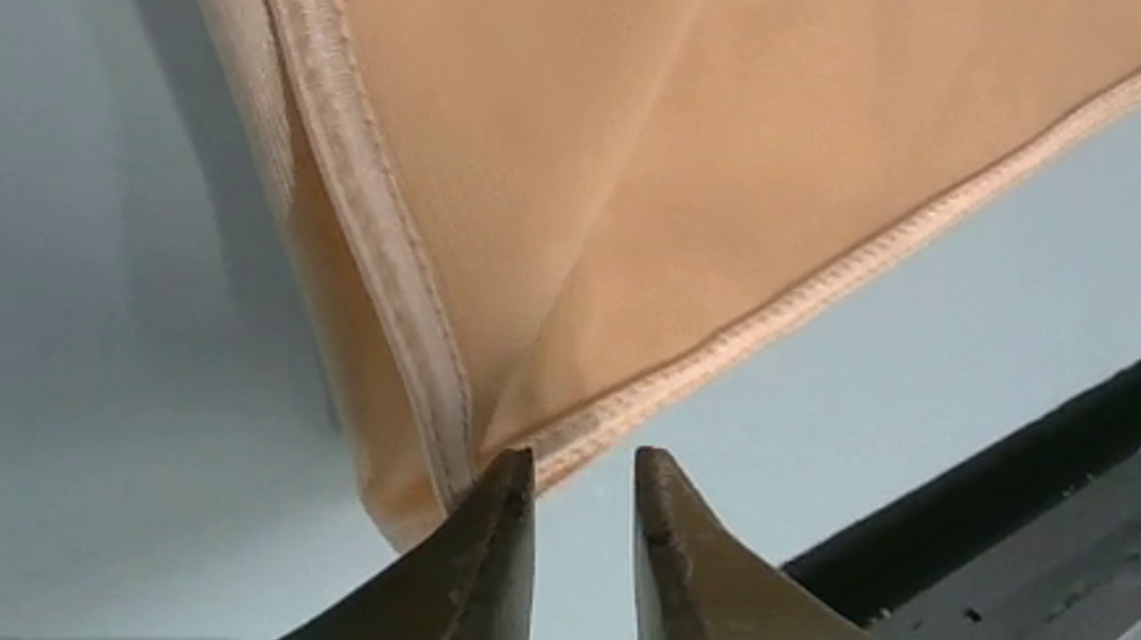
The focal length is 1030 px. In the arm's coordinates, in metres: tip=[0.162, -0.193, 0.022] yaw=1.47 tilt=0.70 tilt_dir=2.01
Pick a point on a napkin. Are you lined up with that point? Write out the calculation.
Napkin: pixel (790, 1)
Spot straight below the gripper: (535, 434)
Error right in the image ≈ 0.049 m
Error up in the image ≈ 0.058 m
Image right, in the arm's axes = (cos(yaw), sin(yaw)) = (cos(1.47), sin(1.47)) = (0.101, 0.995)
Image up, in the arm's axes = (-sin(yaw), cos(yaw)) = (-0.995, 0.101)
Move = error right × image right + error up × image up = 0.049 × (0.101, 0.995) + 0.058 × (-0.995, 0.101) = (-0.053, 0.055) m
Goal = tip + move = (0.162, -0.193) + (-0.053, 0.055) = (0.109, -0.138) m
Length of the move = √((-0.053)² + 0.055²) = 0.076 m
Lined up (within 0.02 m)? 0.076 ≥ 0.02, so no
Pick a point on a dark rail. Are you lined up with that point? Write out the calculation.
Dark rail: pixel (1055, 476)
Spot straight below the gripper: (535, 434)
Error right in the image ≈ 0.197 m
Error up in the image ≈ -0.107 m
Image right, in the arm's axes = (cos(yaw), sin(yaw)) = (cos(1.47), sin(1.47)) = (0.101, 0.995)
Image up, in the arm's axes = (-sin(yaw), cos(yaw)) = (-0.995, 0.101)
Move = error right × image right + error up × image up = 0.197 × (0.101, 0.995) + (-0.107) × (-0.995, 0.101) = (0.126, 0.185) m
Goal = tip + move = (0.162, -0.193) + (0.126, 0.185) = (0.288, -0.008) m
Length of the move = √(0.126² + 0.185²) = 0.224 m
Lined up (within 0.02 m)? 0.224 ≥ 0.02, so no
